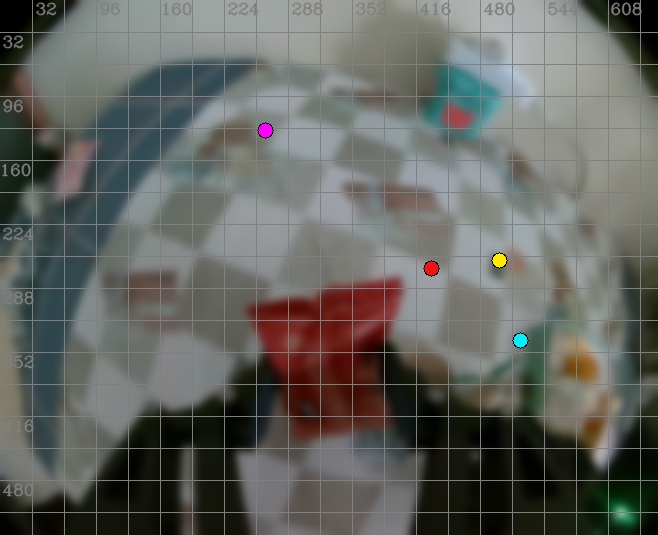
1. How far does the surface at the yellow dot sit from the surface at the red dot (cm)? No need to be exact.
9
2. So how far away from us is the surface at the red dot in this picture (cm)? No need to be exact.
20
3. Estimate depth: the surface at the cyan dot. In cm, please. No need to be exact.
19
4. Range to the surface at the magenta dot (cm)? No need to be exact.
22
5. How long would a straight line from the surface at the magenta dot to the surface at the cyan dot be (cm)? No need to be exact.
33
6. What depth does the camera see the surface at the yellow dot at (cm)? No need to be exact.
21
